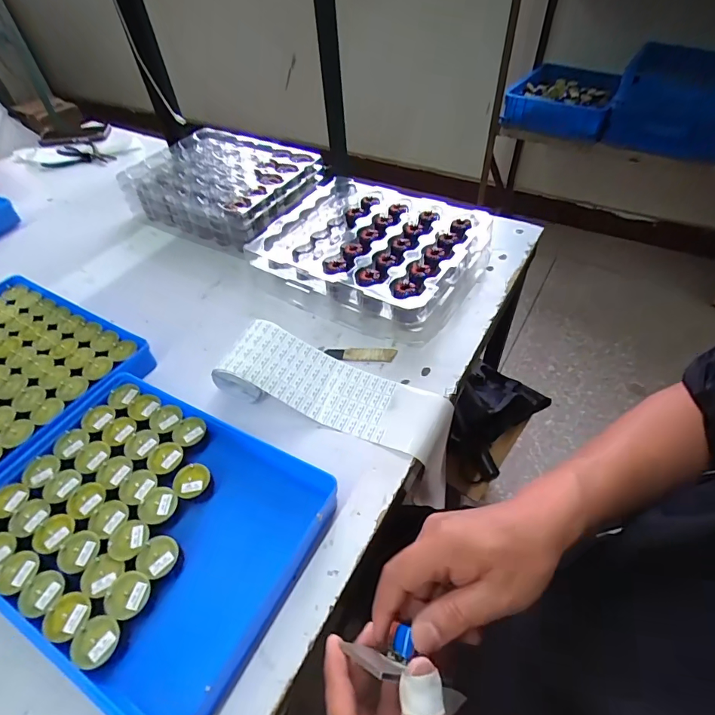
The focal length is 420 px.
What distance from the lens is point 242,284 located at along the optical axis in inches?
27.13

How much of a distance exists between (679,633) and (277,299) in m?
0.58

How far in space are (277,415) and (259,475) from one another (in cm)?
8.0

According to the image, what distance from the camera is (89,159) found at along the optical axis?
40.46 inches

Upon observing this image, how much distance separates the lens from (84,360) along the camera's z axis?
0.55 meters

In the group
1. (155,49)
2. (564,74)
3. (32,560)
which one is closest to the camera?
(32,560)

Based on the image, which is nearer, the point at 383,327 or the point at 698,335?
the point at 383,327

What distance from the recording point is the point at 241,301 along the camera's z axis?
66.0 centimetres

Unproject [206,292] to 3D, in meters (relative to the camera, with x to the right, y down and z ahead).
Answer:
(-0.242, -0.104, 0.681)

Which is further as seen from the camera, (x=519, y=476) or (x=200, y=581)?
(x=519, y=476)

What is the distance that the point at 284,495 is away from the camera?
43.3 centimetres

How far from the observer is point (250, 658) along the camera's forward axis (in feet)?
1.13

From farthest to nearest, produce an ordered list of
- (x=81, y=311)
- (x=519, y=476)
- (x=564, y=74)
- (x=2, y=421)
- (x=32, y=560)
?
1. (x=564, y=74)
2. (x=519, y=476)
3. (x=81, y=311)
4. (x=2, y=421)
5. (x=32, y=560)

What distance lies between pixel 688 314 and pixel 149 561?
2131 millimetres

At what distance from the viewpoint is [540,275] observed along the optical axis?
1670mm

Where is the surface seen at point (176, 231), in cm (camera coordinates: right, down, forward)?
(-33.4, -23.1, 78.9)

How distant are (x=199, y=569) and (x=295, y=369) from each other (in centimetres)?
23.3

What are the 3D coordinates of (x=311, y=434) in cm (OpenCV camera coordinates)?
(-5.2, 8.9, 47.8)

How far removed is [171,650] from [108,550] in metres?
0.10

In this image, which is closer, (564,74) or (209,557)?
(209,557)

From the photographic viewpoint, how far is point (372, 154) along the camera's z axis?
2270 millimetres

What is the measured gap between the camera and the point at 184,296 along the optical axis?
0.68 m

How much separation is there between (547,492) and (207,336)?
0.49 meters
